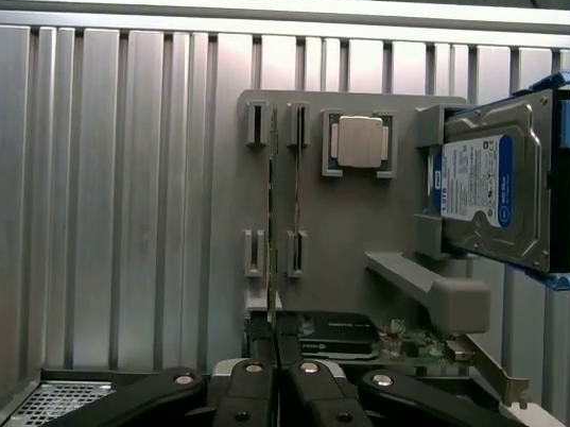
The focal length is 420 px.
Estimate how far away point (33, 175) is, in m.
0.369
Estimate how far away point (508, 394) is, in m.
0.253
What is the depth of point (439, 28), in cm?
38.7
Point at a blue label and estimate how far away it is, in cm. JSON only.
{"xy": [505, 142], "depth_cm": 26.0}
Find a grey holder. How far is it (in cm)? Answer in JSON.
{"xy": [456, 304], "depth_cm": 23.2}
